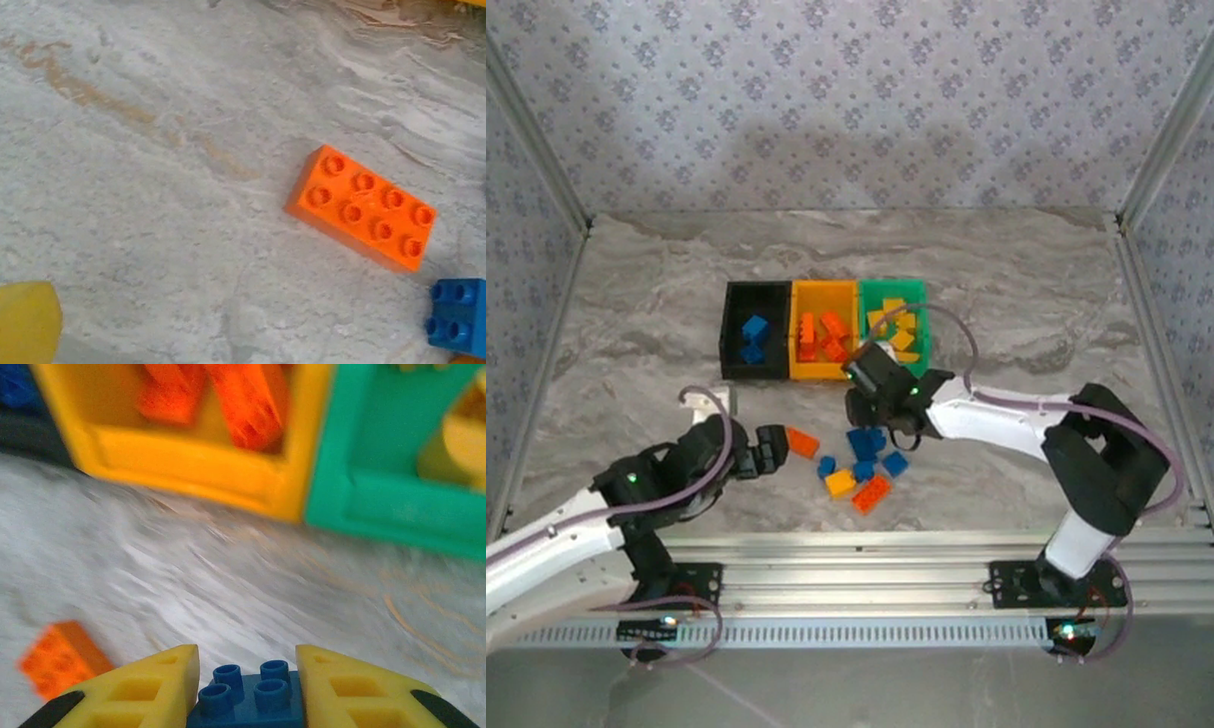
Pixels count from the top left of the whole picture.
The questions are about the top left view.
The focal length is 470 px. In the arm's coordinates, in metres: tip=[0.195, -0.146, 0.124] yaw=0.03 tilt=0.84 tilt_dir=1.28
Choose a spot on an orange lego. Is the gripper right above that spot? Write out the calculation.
Orange lego: at (363, 208)
Spot straight below the gripper: (201, 303)
Gap right in the image ≈ 0.066 m
Gap up in the image ≈ 0.041 m
Image right, in the arm's axes = (cos(yaw), sin(yaw)) = (cos(0.03), sin(0.03)) = (1.000, 0.030)
Image up, in the arm's axes = (-sin(yaw), cos(yaw)) = (-0.030, 1.000)
Move = gap right · image right + gap up · image up = 0.066 · (1.000, 0.030) + 0.041 · (-0.030, 1.000) = (0.065, 0.043) m
Target = tip + move = (0.195, -0.146) + (0.065, 0.043) = (0.260, -0.103) m
Distance to move = √(0.065² + 0.043²) = 0.078 m
Lined up (within 0.02 m)? 0.078 ≥ 0.02, so no
